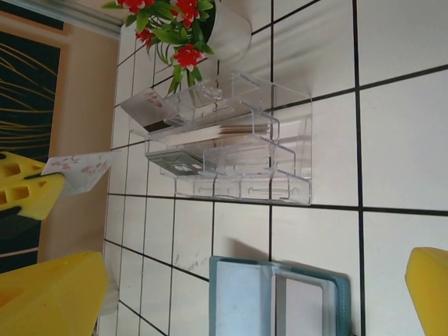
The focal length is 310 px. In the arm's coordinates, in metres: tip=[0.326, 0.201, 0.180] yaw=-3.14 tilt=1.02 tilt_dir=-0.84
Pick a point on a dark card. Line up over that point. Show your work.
Dark card: at (184, 166)
Spot straight below the gripper: (441, 239)
Error right in the picture ≈ -0.236 m
Error up in the picture ≈ 0.078 m
Picture right, in the arm's axes = (cos(yaw), sin(yaw)) = (cos(-3.14), sin(-3.14)) = (-1.000, -0.002)
Picture up, in the arm's axes = (-sin(yaw), cos(yaw)) = (0.002, -1.000)
Move = error right × picture right + error up × picture up = -0.236 × (-1.000, -0.002) + 0.078 × (0.002, -1.000) = (0.236, -0.078) m
Target = tip + move = (0.326, 0.201) + (0.236, -0.078) = (0.562, 0.123) m
Length of the move = √(0.236² + (-0.078)²) = 0.249 m
Lined up before the move (within 0.02 m)? 0.249 ≥ 0.02, so no
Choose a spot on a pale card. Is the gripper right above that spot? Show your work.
Pale card: at (144, 110)
Spot straight below the gripper: (441, 239)
Error right in the picture ≈ -0.241 m
Error up in the picture ≈ 0.135 m
Picture right, in the arm's axes = (cos(yaw), sin(yaw)) = (cos(-3.14), sin(-3.14)) = (-1.000, -0.002)
Picture up, in the arm's axes = (-sin(yaw), cos(yaw)) = (0.002, -1.000)
Move = error right × picture right + error up × picture up = -0.241 × (-1.000, -0.002) + 0.135 × (0.002, -1.000) = (0.241, -0.135) m
Target = tip + move = (0.326, 0.201) + (0.241, -0.135) = (0.567, 0.066) m
Length of the move = √(0.241² + (-0.135)²) = 0.276 m
Lined up (within 0.02 m)? 0.276 ≥ 0.02, so no
